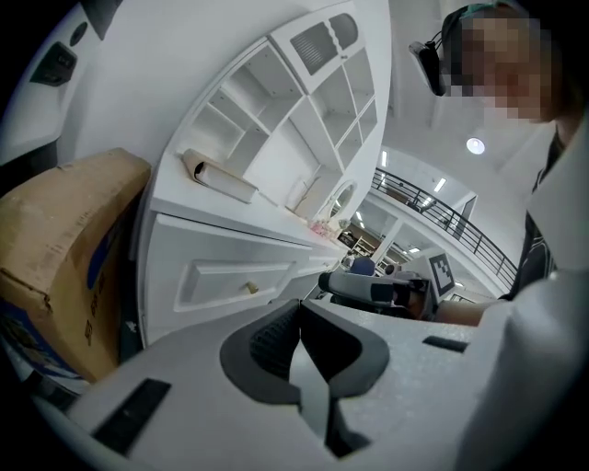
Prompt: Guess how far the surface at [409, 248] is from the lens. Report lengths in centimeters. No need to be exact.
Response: approximately 441 cm

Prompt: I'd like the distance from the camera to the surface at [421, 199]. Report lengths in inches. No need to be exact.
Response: approximately 134 in

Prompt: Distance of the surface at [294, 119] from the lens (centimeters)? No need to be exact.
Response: approximately 70 cm

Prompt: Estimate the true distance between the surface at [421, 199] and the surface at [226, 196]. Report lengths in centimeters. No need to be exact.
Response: approximately 525 cm

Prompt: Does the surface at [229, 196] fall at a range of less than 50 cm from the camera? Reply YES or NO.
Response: YES

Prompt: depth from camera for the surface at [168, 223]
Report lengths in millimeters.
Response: approximately 115 mm

